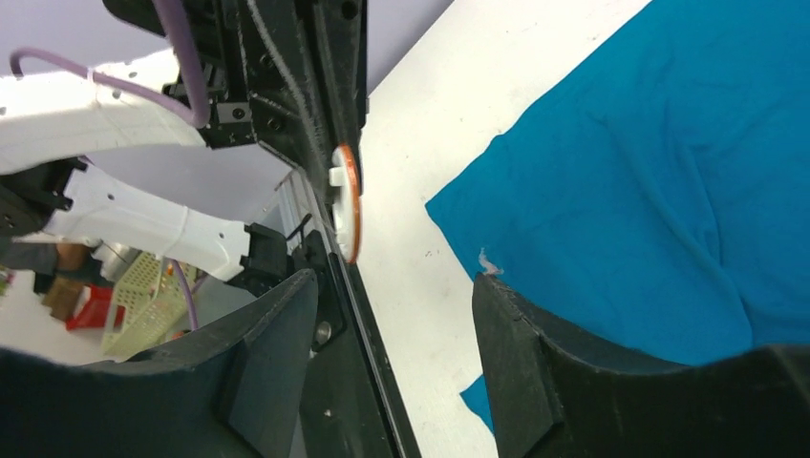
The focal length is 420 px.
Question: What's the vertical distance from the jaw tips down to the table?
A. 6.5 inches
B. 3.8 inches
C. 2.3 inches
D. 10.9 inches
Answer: D

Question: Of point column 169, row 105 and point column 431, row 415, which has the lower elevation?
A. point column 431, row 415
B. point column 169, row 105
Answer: A

